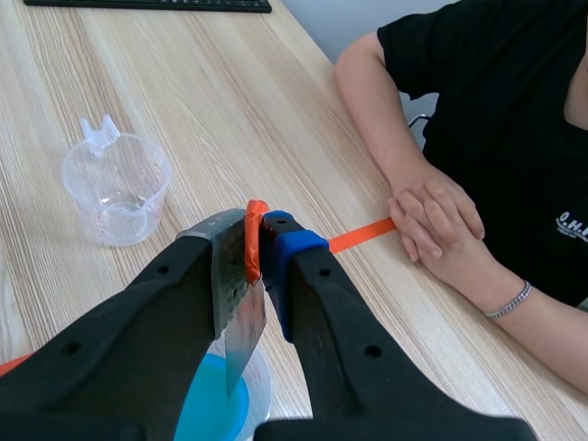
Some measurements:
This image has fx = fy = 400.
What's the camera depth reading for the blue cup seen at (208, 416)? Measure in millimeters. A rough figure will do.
About 343 mm.
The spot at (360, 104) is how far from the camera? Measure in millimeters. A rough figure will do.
About 629 mm.
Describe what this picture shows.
A black gripper with orange and blue bands on its tips reaches over a light wooden table with a clear cup and a blue container, while a person in a black shirt sits with their hands together at the table's edge.
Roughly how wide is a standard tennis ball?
About 6.7 cm
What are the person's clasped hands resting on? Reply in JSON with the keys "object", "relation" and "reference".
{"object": "clasped hands", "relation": "on", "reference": "wooden table"}
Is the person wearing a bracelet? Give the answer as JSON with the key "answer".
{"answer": "yes"}
